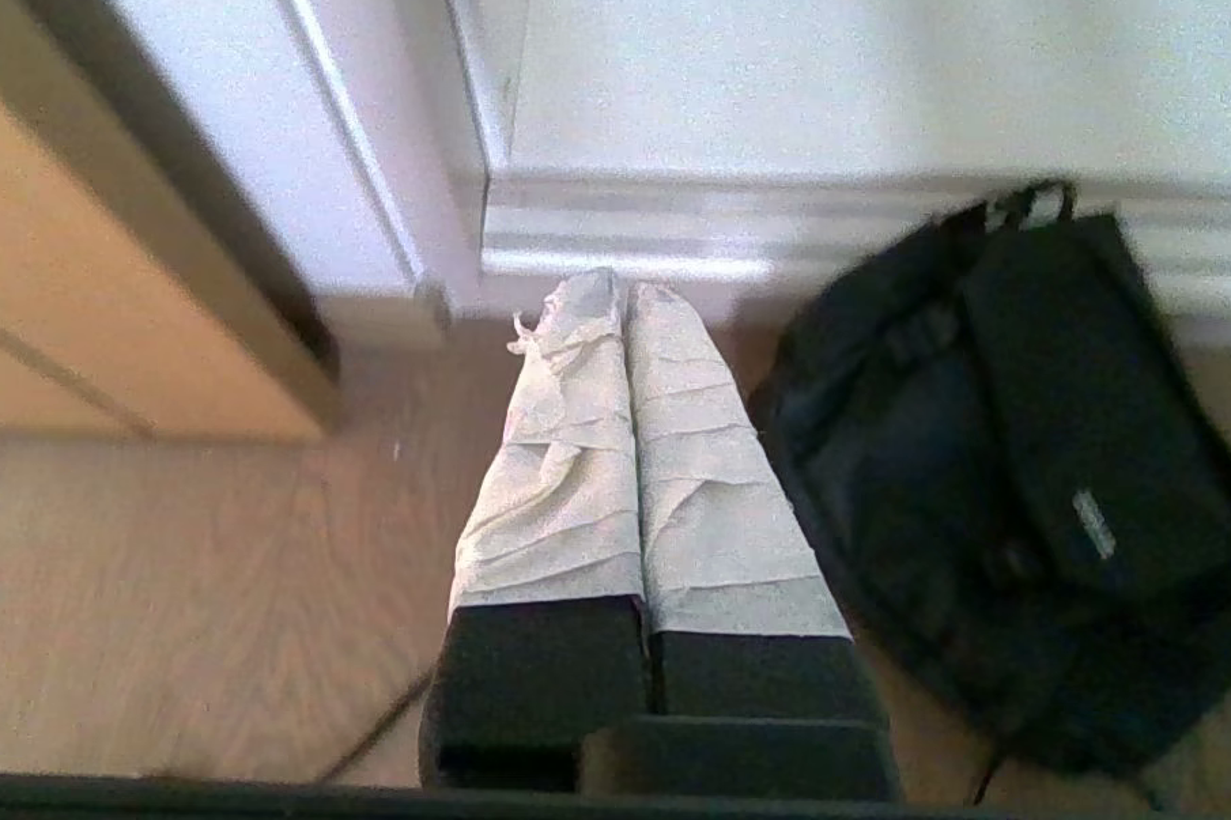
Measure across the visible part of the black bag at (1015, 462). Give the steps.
Real size ≈ 35.2 cm
Opposite edges: (869, 259), (1198, 717)
Size in pixels = √((1198 - 869)² + (717 - 259)²) = 564 px
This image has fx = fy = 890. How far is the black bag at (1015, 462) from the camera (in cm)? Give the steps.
Depth = focal length × real size / size in pixels = 890 × 35.2 / 564 = 55.5 cm
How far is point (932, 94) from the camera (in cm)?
71.8
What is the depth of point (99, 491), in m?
0.714
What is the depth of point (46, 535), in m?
0.704
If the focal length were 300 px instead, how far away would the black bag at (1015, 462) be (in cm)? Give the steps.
Depth = focal length × real size / size in pixels = 300 × 35.2 / 564 = 18.7 cm
